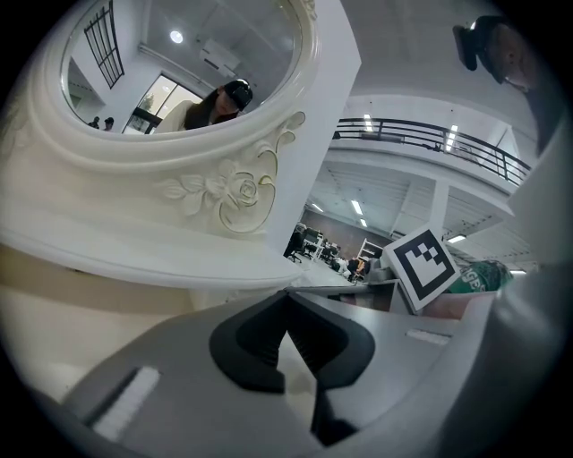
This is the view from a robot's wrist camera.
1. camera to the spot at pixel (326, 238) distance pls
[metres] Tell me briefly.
Approximately 5.17 metres.
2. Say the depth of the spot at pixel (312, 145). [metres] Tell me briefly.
About 0.40 metres from the camera.
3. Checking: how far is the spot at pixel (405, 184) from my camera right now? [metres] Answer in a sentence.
That's 2.17 metres.
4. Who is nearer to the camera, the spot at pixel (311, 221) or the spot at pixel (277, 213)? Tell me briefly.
Should be the spot at pixel (277, 213).
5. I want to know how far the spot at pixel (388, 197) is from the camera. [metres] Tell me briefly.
Depth: 3.01 metres.
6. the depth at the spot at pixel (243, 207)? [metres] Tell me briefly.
0.24 metres, roughly.
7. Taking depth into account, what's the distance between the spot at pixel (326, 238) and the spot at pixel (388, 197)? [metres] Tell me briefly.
Around 2.71 metres.
